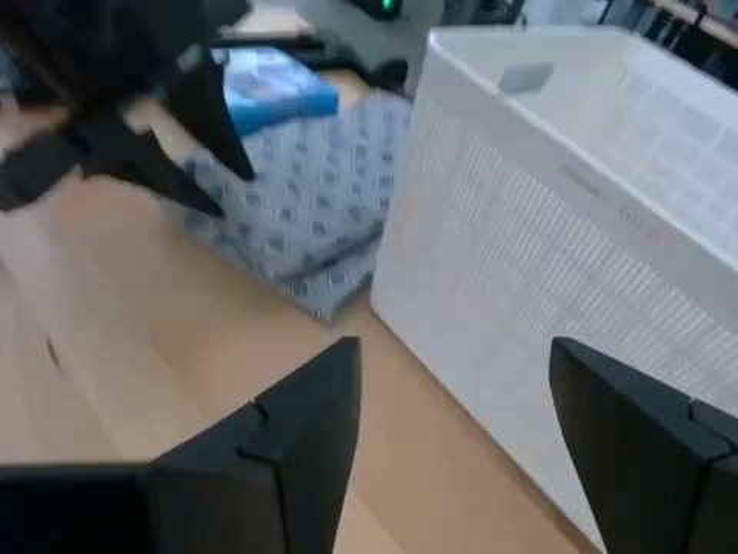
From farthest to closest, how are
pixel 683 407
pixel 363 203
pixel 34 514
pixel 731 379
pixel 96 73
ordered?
pixel 363 203 → pixel 96 73 → pixel 731 379 → pixel 683 407 → pixel 34 514

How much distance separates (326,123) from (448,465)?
0.33m

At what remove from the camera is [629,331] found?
23.4 cm

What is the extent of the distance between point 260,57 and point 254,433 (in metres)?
0.59

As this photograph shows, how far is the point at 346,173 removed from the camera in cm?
45.4

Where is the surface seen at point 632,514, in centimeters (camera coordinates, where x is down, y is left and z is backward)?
(3.7, -4.1, -7.3)

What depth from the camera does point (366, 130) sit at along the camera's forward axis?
0.50 metres

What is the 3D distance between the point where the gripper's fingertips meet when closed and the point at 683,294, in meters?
0.15

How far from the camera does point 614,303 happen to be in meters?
0.23

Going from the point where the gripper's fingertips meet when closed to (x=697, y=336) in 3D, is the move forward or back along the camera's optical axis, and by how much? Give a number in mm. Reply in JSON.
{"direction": "forward", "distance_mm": 101}

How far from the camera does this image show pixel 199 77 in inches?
12.53

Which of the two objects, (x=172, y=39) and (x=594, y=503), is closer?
(x=594, y=503)

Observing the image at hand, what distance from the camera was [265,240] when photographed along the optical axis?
0.38 m

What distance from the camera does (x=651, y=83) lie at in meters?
0.43

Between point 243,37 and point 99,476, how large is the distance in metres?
0.73

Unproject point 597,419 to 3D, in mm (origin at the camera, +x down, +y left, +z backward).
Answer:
(25, -39, -82)

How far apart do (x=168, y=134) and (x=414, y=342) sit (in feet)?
1.08

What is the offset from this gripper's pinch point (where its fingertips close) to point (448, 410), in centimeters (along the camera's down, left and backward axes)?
(8.1, -3.9, -26.2)

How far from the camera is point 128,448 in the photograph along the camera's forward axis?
11.84 inches

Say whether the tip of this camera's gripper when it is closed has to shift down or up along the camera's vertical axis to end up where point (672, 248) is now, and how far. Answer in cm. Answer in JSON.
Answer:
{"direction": "up", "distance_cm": 3.1}

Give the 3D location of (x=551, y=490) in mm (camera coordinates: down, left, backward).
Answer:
(143, -122, -323)

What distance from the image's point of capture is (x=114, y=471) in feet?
0.12

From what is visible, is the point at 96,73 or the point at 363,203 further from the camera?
the point at 363,203

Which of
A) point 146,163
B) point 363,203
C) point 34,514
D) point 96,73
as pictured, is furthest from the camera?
point 363,203

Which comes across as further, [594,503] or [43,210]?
[43,210]

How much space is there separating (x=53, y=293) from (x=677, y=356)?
15.18 inches

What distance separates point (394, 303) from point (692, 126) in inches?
12.53
